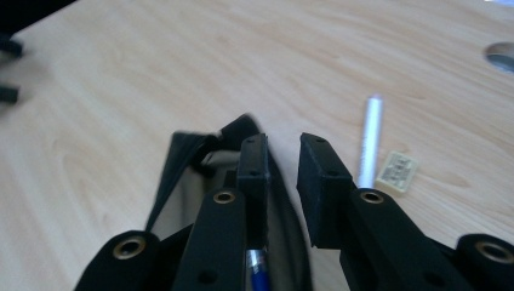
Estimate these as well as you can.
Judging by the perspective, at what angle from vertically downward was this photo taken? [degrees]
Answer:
~32 degrees
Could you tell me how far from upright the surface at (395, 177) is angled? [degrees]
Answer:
~87 degrees
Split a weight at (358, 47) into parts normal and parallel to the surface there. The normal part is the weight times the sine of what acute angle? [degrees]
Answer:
~90 degrees
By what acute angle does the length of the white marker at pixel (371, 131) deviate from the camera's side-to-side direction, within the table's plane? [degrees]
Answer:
~72 degrees
